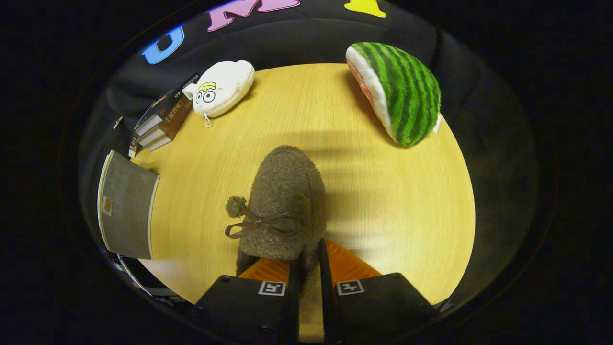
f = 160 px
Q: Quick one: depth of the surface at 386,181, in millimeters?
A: 202 millimeters
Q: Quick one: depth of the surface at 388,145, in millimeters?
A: 225 millimeters
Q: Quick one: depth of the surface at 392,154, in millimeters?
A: 218 millimeters
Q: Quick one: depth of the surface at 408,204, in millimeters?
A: 185 millimeters
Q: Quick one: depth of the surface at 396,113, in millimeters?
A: 180 millimeters
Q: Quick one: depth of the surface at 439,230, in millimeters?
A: 160 millimeters
